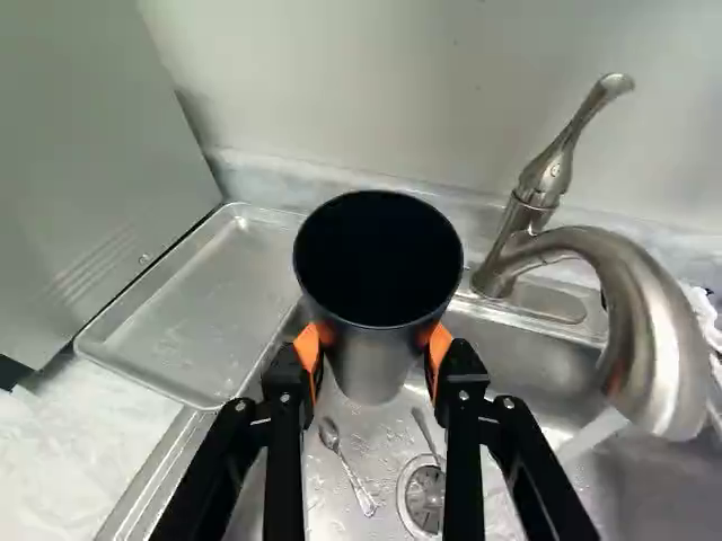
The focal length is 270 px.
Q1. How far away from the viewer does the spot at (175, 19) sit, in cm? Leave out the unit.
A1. 34.8

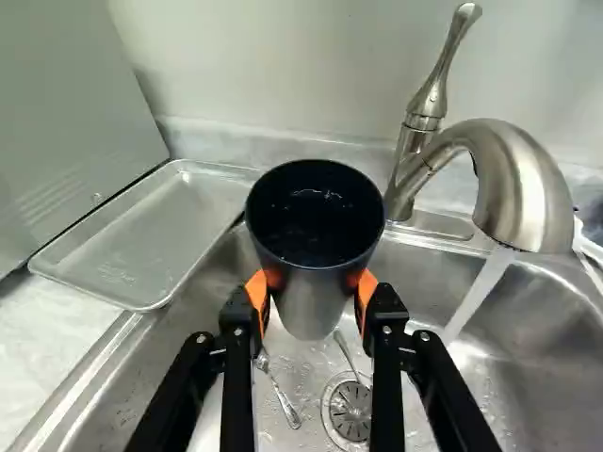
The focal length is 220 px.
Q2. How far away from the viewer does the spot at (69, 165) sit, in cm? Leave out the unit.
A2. 32.5

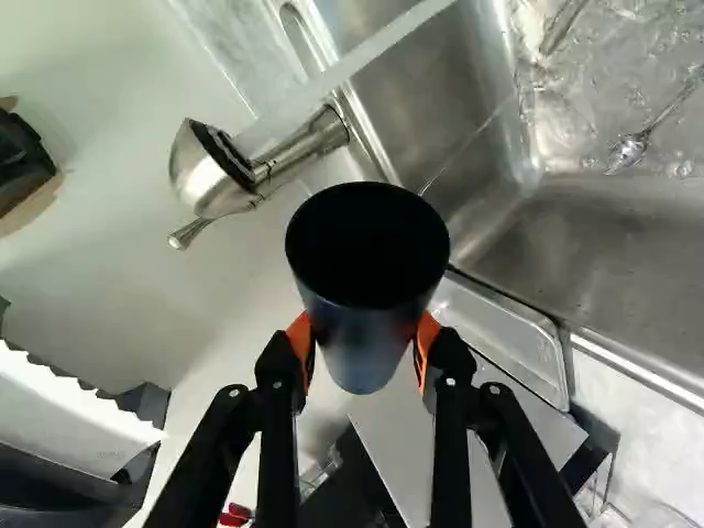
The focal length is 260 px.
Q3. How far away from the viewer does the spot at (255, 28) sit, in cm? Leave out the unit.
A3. 34.6

